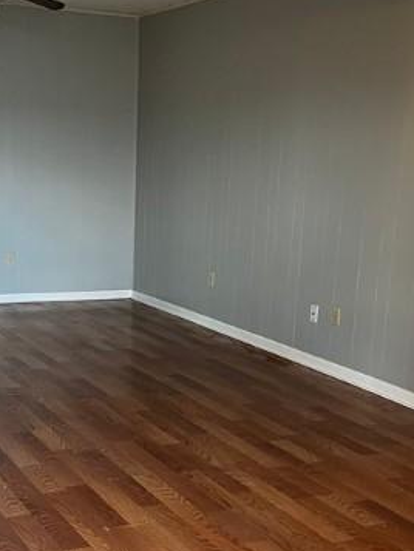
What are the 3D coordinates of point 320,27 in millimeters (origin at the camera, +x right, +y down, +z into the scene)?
(716, -1563, 5583)

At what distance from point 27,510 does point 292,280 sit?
3123mm

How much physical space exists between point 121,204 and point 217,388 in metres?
3.33

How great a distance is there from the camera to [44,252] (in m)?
7.67

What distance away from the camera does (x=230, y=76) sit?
6.51 m

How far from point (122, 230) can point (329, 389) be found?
11.3 feet

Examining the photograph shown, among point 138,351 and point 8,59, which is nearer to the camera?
point 138,351

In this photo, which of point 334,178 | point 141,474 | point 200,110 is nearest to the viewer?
point 141,474

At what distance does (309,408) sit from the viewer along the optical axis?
15.4 ft

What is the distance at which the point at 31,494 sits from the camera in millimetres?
3261

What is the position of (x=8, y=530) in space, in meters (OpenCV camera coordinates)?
(-0.73, 0.93, 2.92)

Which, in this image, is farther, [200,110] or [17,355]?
[200,110]

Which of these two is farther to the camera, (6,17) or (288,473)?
(6,17)

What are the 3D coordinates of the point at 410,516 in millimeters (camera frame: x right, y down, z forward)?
(813, 961, 3252)

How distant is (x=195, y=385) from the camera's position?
5082 millimetres

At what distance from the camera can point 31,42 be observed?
7.42m

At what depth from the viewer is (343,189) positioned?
5.37 meters

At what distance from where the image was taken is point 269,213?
19.9 ft

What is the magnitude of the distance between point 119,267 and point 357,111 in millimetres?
3388

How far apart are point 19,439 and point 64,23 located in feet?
15.3

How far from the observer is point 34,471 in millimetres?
3513

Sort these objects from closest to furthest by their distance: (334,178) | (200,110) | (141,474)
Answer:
(141,474), (334,178), (200,110)

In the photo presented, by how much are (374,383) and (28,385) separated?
2.11 m
